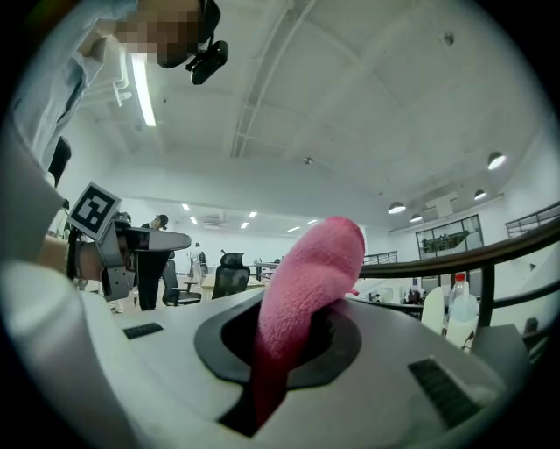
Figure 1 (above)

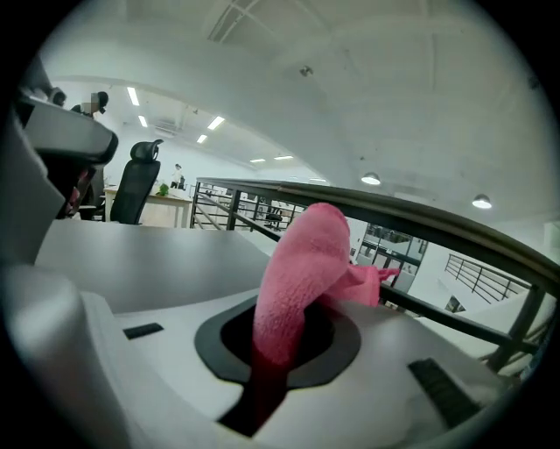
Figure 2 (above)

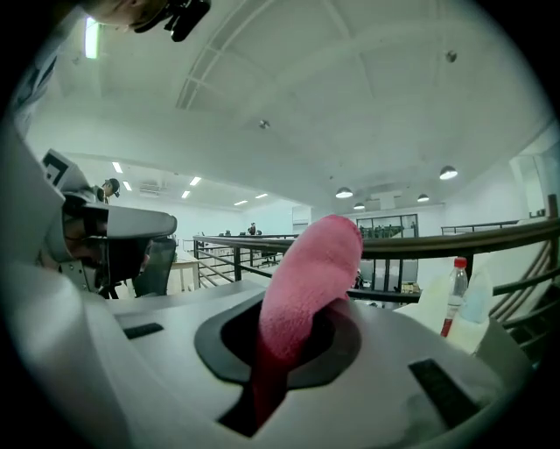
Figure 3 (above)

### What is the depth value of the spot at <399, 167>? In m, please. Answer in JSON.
{"result_m": 3.61}

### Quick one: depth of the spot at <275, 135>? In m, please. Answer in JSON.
{"result_m": 3.06}

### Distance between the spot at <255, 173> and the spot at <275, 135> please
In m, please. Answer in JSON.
{"result_m": 1.18}

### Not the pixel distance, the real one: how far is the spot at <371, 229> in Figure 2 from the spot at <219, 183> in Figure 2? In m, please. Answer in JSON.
{"result_m": 7.52}

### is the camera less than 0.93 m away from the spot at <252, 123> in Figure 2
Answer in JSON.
{"result": false}

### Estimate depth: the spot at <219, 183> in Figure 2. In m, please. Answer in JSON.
{"result_m": 1.06}

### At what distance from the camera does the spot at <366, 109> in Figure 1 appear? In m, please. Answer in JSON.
{"result_m": 1.80}

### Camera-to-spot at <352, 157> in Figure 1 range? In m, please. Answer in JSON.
{"result_m": 3.09}

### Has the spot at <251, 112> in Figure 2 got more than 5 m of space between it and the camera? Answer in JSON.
{"result": false}

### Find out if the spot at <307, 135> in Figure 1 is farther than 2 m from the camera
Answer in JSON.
{"result": true}

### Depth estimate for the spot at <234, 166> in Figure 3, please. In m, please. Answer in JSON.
{"result_m": 2.63}

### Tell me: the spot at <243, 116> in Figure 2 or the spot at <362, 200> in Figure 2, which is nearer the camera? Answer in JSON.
{"result": "spot at <362, 200> in Figure 2"}

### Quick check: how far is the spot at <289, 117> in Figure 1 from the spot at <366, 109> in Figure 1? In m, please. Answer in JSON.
{"result_m": 1.51}

